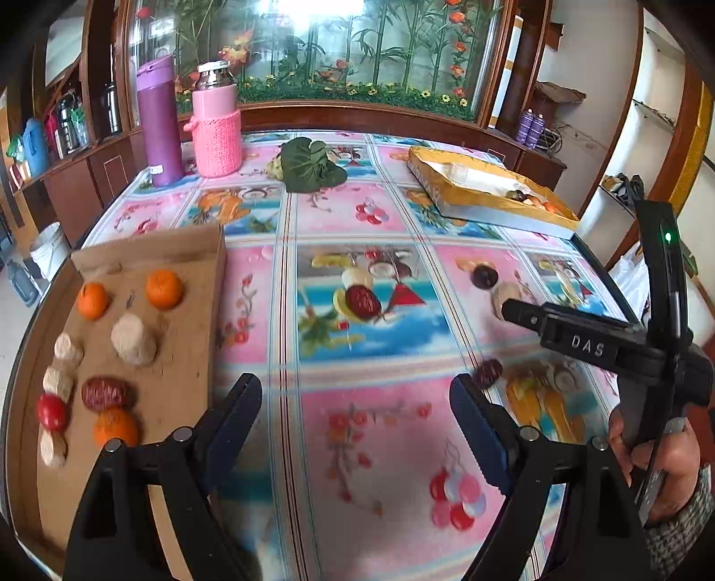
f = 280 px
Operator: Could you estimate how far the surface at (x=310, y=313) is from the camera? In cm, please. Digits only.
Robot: 21.4
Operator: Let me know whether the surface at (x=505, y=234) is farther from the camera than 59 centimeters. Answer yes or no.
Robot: no
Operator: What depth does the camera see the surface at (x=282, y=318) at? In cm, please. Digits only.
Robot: 20.8
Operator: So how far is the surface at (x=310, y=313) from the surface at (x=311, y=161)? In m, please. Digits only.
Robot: 0.235
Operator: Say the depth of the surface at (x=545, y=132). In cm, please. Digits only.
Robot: 106.3
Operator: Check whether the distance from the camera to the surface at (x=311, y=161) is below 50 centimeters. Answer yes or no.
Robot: yes
